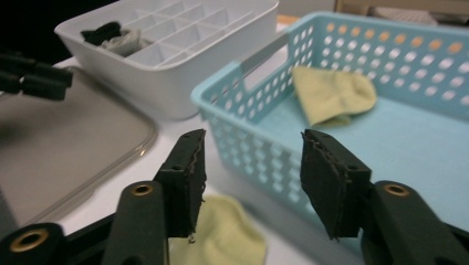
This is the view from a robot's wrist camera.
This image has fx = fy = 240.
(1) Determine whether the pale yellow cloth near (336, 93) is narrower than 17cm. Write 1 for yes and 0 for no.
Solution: 1
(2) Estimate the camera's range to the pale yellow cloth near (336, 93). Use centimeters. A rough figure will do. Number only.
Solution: 27
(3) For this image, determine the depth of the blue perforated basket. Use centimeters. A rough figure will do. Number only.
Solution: 24
